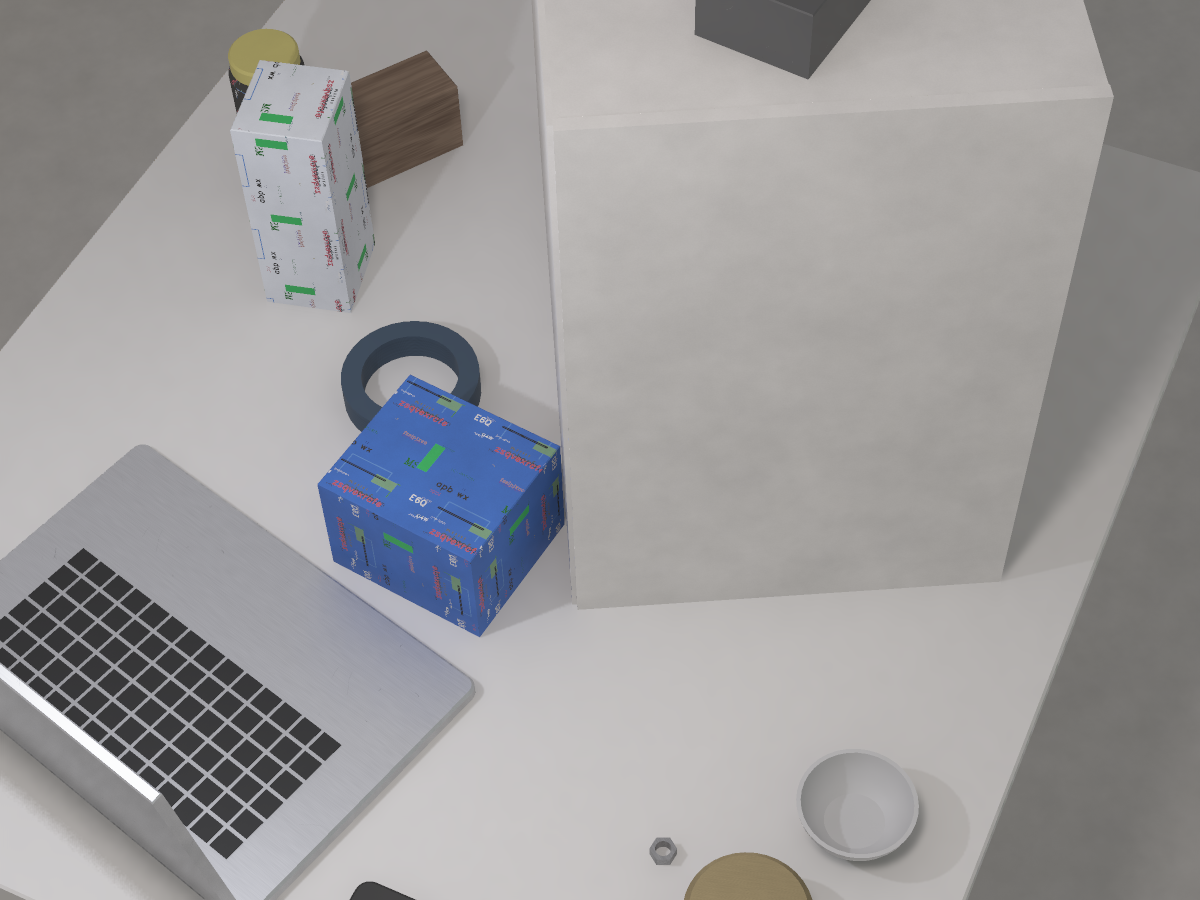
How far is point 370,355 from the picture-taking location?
5.507 feet

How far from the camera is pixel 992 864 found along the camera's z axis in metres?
2.335

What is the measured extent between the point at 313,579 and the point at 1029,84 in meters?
0.655

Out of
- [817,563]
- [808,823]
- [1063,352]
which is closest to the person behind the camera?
[808,823]

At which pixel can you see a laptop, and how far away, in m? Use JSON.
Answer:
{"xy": [207, 680], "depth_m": 1.514}

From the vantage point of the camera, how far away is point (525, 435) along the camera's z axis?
5.028 feet

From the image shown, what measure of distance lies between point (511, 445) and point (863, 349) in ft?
0.981

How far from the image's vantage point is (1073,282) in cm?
174.0

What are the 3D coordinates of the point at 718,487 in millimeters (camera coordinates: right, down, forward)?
(80, 25, 1450)

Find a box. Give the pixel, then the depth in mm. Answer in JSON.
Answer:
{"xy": [443, 504], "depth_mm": 1497}

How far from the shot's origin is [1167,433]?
268.4 centimetres

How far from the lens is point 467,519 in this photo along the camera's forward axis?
1489mm

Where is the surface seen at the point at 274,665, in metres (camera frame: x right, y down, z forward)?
(-0.231, 0.153, 1.522)

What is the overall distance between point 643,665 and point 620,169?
452mm

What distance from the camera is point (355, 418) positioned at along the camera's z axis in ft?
5.426

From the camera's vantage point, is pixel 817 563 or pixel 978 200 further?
pixel 817 563

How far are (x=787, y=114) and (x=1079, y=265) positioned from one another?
64.2 centimetres

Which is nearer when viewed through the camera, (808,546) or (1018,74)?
(1018,74)

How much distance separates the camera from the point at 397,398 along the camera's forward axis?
1.555m
